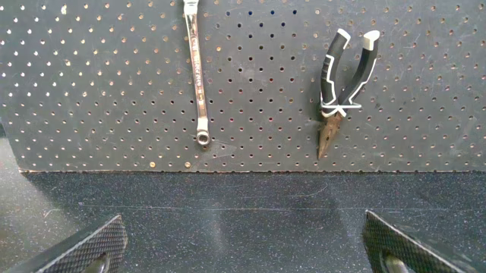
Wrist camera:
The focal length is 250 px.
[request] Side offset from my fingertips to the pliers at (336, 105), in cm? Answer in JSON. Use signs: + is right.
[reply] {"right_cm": 10.4}
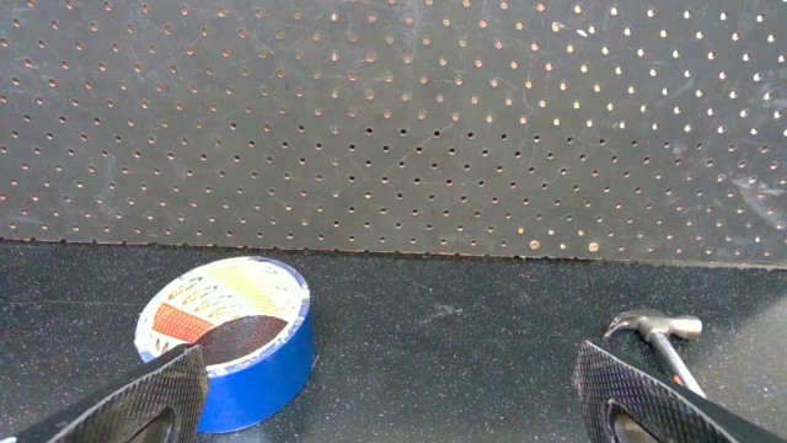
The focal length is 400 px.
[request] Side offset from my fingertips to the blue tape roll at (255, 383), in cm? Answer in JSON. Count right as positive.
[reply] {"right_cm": -7.0}
